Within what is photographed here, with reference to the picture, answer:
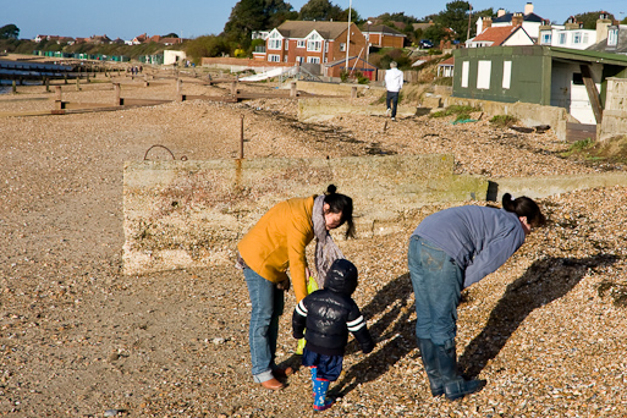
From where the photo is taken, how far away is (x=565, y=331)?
239 inches

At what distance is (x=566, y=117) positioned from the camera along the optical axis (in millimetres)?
19449

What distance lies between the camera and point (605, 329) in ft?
19.3

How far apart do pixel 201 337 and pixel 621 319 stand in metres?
3.84

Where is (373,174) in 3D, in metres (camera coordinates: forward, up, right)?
(9.49, 0.46, 0.80)

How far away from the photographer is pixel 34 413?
18.4 ft

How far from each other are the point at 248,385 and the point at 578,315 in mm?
2938

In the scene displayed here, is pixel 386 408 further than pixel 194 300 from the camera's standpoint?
No

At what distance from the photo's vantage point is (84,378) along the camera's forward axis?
6.23 metres

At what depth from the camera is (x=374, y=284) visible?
8024 millimetres

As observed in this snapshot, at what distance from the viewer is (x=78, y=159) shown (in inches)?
705

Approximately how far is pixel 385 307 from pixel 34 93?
49.5 m

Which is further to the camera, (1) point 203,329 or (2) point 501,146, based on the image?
(2) point 501,146

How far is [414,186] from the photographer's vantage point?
967 centimetres

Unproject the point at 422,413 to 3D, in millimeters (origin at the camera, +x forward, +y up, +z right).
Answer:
(5188, -1478, 788)

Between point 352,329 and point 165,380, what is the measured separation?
1864 mm

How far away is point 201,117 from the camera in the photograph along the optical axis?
83.7 feet

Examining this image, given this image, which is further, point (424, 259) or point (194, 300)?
point (194, 300)

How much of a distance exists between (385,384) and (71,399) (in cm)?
245

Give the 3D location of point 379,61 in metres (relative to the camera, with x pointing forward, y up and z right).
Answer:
(78.58, 16.26, 7.29)

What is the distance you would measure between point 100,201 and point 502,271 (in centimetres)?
817

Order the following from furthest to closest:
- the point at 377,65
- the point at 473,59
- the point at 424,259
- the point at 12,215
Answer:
the point at 377,65
the point at 473,59
the point at 12,215
the point at 424,259

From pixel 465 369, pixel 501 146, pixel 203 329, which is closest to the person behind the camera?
pixel 465 369
